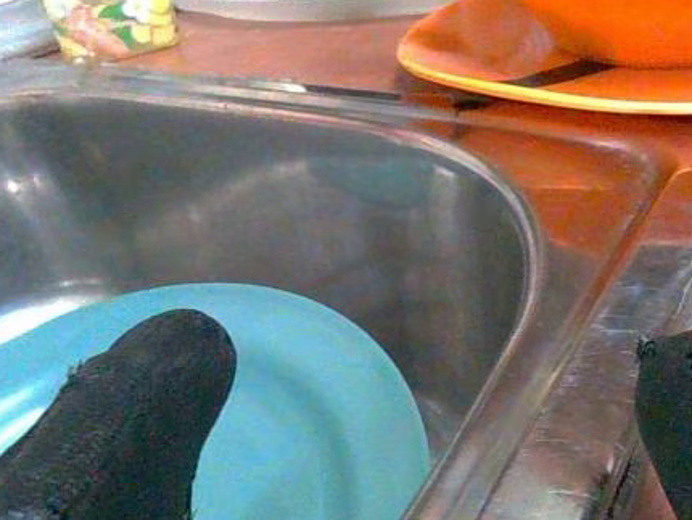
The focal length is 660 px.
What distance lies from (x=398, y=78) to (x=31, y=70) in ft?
0.78

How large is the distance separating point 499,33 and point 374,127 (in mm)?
98

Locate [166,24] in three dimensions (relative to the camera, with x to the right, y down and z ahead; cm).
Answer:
(-11.7, -15.3, 43.8)

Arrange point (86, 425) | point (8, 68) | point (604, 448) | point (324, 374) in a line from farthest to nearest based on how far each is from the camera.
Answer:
1. point (8, 68)
2. point (324, 374)
3. point (604, 448)
4. point (86, 425)

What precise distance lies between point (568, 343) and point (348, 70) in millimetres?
241

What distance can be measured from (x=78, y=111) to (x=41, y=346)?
14.3 cm

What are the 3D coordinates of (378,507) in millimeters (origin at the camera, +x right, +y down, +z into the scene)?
(9, 70, 178)

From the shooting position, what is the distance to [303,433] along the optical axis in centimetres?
22.1

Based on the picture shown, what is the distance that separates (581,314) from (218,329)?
3.42 inches

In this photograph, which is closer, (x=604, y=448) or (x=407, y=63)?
(x=604, y=448)

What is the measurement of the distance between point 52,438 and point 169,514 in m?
0.02

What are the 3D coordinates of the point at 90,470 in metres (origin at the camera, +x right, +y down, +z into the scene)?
(-0.025, 0.021, 0.063)

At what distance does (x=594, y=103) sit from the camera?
0.21 m

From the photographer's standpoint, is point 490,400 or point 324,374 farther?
point 324,374

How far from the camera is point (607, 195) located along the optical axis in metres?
0.19

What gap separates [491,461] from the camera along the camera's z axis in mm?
115

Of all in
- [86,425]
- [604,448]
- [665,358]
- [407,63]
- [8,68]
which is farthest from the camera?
[8,68]

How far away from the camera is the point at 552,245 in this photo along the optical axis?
174 millimetres

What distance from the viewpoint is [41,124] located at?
0.37 metres

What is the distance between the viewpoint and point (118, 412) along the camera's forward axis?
69 mm

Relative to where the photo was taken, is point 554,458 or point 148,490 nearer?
point 148,490

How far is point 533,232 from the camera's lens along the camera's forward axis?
0.18 metres

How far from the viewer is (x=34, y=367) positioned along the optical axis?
0.28 m
